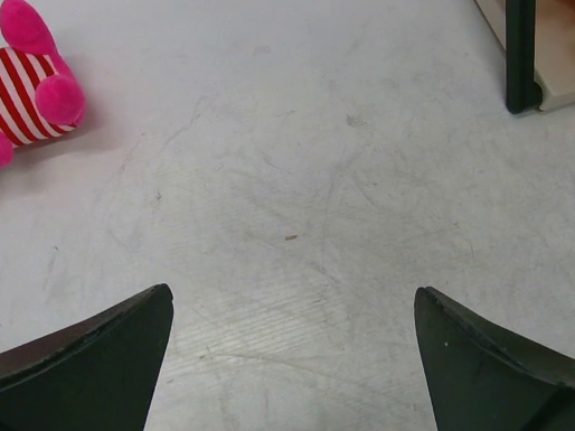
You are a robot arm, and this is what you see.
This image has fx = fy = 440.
In the camera's view, shifting the gripper which way, right or left, would widen the sideways gap to the stuffed toy at (19, 93)?
right
Dragging a cursor across the photo from the left edge to the right edge, which would it pass first, the black shelf post at (525, 94) or the stuffed toy at (19, 93)?
the stuffed toy
Gust hitting the black shelf post at (525, 94) on its outward-facing side: would it move right or left in the photo?
left
